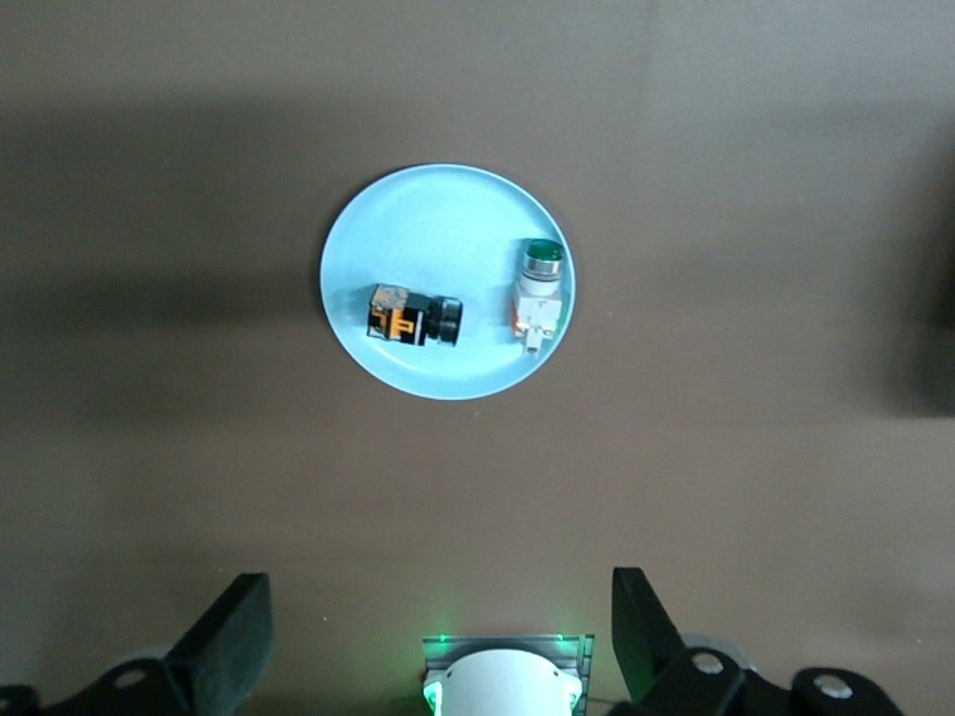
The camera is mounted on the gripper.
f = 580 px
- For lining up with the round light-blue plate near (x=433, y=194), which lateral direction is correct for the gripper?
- left
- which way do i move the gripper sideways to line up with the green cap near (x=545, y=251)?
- right
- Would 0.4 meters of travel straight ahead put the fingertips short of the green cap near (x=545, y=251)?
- no
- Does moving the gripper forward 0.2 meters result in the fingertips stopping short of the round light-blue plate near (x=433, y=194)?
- yes
